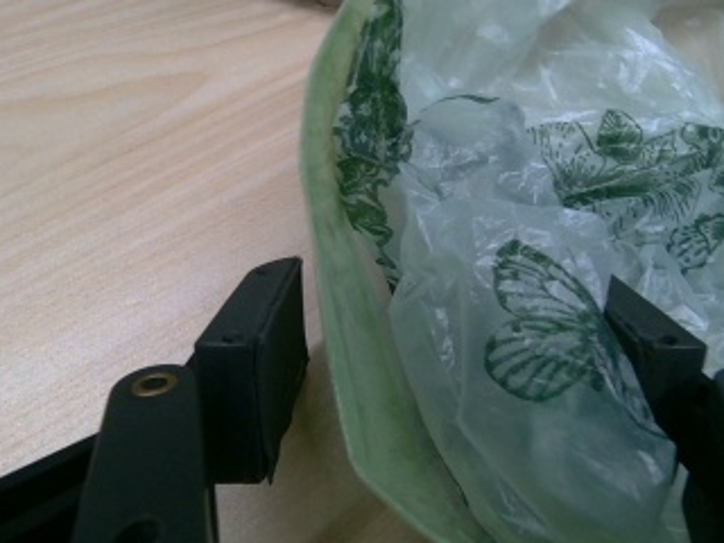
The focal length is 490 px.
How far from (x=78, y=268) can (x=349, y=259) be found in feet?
0.226

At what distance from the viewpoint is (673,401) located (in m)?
0.072

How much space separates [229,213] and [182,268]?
20 mm

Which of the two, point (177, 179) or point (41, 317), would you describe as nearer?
point (41, 317)

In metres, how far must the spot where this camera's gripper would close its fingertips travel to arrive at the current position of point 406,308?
0.022

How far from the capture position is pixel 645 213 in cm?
11.9

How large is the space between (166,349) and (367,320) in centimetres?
4.8

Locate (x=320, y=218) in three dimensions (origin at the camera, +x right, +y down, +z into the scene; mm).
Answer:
(-9, -12, 111)

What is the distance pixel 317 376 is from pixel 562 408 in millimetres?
44

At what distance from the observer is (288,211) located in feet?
0.433

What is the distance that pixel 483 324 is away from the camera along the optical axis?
8.4 centimetres

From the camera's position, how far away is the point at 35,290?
11.8 centimetres

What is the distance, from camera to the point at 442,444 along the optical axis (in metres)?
0.083

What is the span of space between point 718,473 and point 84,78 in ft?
0.615

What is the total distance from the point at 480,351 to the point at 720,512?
38 millimetres

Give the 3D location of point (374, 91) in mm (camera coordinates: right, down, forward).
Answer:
(3, -46, 125)

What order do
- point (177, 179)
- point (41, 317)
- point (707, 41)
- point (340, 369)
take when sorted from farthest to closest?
point (707, 41)
point (177, 179)
point (41, 317)
point (340, 369)

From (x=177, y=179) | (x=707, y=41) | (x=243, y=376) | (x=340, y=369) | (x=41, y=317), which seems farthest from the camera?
(x=707, y=41)

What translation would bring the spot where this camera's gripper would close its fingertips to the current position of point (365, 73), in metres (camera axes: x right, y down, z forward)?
(-0.013, -0.058, 0.012)

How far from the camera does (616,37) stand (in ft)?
0.564

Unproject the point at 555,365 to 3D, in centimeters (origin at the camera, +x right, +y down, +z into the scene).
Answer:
(3.2, 1.5, 7.9)

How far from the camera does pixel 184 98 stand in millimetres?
157

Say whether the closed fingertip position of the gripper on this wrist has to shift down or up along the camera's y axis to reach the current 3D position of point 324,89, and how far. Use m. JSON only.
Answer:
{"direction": "up", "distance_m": 0.053}

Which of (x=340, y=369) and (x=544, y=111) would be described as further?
(x=544, y=111)

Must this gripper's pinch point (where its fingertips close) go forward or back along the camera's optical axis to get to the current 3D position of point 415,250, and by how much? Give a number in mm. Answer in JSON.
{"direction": "back", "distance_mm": 19}

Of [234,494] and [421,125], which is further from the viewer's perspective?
[421,125]

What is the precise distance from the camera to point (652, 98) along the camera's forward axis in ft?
0.531
